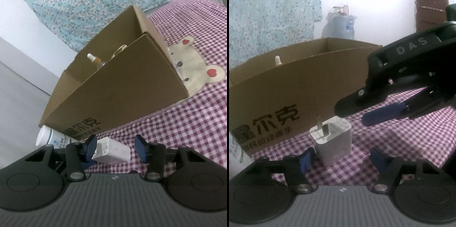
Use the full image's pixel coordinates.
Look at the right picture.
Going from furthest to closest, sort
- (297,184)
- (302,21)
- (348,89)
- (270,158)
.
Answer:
(302,21), (348,89), (270,158), (297,184)

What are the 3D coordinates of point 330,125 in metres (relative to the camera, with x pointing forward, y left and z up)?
(0.144, 0.014, -0.013)

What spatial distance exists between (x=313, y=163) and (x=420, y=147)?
151 millimetres

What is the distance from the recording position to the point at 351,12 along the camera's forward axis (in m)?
1.29

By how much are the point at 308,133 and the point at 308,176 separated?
0.240ft

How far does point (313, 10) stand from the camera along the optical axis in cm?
108.6

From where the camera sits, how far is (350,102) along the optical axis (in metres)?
0.12

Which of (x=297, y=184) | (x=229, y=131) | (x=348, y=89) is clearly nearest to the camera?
(x=297, y=184)

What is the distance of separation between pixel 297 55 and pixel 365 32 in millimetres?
1619

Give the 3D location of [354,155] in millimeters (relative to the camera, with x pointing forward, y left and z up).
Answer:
(164, -16, -54)

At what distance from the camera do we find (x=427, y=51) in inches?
2.55

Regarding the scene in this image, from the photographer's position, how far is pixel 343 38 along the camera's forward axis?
1.28 m

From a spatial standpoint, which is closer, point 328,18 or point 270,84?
point 270,84

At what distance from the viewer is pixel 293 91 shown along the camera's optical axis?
154mm

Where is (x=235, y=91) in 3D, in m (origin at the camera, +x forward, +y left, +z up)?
(0.109, 0.119, 0.026)

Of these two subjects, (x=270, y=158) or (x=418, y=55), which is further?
(x=270, y=158)

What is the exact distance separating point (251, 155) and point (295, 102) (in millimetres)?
114

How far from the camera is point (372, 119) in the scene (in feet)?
0.44

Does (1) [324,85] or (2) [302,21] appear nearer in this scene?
(1) [324,85]

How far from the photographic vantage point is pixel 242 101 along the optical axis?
0.397 feet

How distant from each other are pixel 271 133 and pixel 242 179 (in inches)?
4.85

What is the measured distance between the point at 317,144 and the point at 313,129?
19 mm

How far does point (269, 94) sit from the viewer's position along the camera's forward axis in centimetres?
13.8
